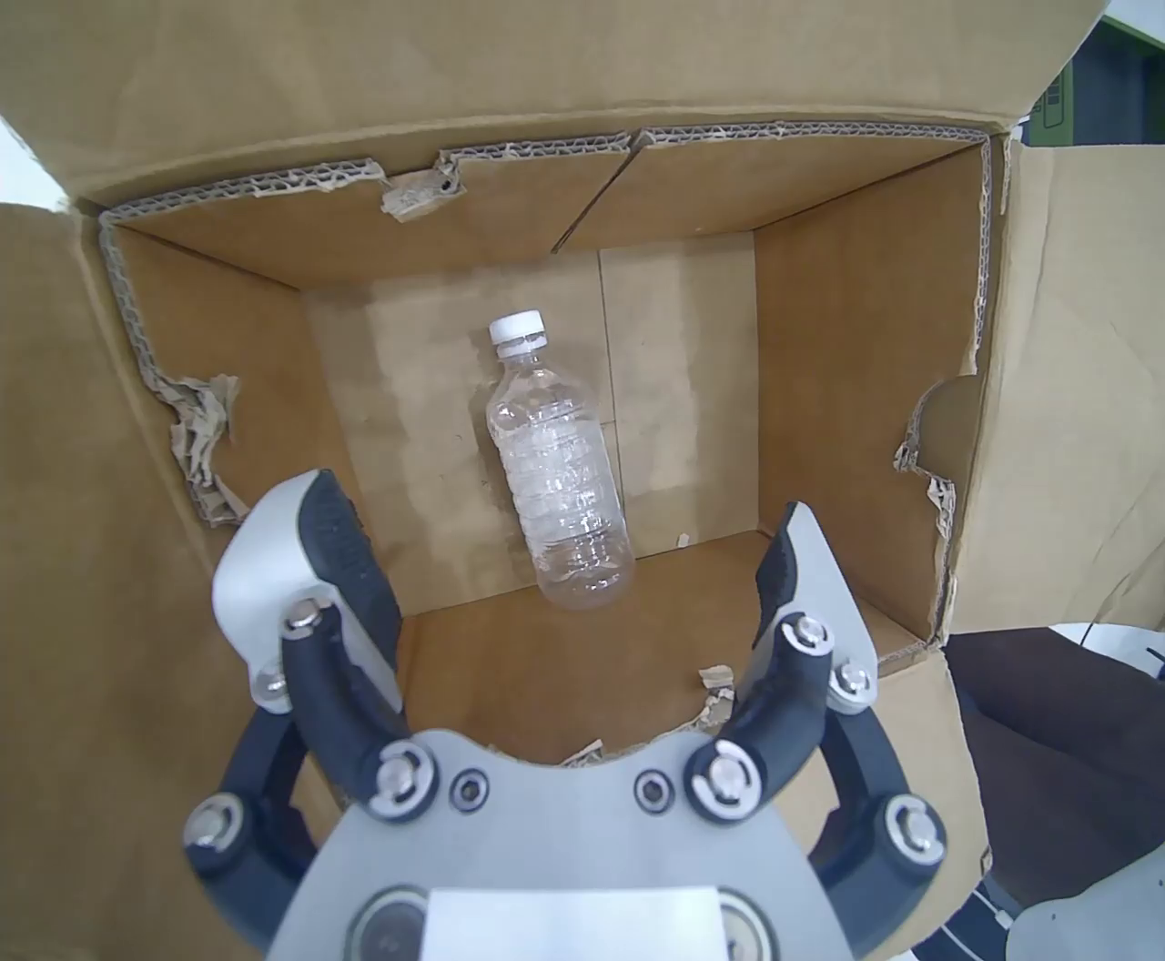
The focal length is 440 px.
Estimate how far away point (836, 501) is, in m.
0.27
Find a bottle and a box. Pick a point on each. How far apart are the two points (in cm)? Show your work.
Bottle: at (555, 453), depth: about 25.6 cm
Box: at (845, 362), depth: about 24.3 cm
Gap in the image plane: about 17.3 cm
Depth gap = 25.6 - 24.3 = 1.3 cm
Distance = sqrt(gap in the image plane^2 + depth gap^2) = sqrt(17.3^2 + 1.3^2) = 17.3 cm
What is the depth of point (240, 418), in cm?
15.0
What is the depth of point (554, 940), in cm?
4.9
